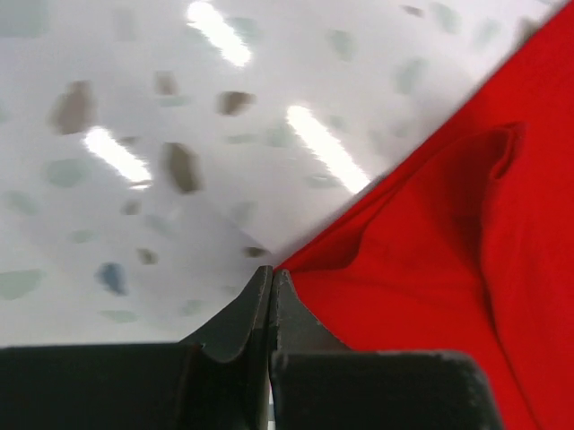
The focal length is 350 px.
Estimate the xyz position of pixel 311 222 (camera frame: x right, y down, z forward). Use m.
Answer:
(0.008, 0.002, 0.154)

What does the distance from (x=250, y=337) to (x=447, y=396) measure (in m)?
0.054

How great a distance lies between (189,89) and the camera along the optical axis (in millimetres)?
131

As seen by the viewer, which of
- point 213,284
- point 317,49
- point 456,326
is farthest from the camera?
point 456,326

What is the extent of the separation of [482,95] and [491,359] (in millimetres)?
138

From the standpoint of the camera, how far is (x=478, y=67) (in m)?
0.147

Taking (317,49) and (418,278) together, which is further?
(418,278)

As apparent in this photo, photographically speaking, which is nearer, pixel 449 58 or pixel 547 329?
pixel 449 58

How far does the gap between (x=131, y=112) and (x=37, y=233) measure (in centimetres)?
6.1

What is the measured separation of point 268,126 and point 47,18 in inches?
3.28

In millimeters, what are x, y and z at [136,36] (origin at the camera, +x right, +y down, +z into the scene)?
(-56, -65, 123)

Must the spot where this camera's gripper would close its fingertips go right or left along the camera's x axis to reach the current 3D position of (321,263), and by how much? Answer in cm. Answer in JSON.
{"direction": "right", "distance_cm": 2.1}

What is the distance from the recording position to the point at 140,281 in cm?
14.9

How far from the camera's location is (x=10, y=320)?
0.474 feet

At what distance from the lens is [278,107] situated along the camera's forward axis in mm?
138

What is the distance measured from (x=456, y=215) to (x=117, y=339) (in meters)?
0.163

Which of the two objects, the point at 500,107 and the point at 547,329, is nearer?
the point at 500,107

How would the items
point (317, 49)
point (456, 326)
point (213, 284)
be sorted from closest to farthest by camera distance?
point (317, 49), point (213, 284), point (456, 326)

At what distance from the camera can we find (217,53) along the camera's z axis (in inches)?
5.09

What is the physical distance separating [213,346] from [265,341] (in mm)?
13

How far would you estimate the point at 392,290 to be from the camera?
16.6 centimetres

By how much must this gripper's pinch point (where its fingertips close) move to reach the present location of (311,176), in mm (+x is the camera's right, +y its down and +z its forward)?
(16, -42, 0)

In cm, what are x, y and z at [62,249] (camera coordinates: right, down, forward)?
(-9.3, 1.3, 14.0)

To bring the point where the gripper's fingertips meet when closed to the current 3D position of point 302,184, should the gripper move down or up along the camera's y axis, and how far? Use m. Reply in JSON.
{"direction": "up", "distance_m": 0.039}

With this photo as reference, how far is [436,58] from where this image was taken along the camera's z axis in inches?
5.62

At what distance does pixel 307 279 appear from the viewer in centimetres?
15.7

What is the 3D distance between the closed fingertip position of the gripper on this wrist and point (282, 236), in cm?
1.8
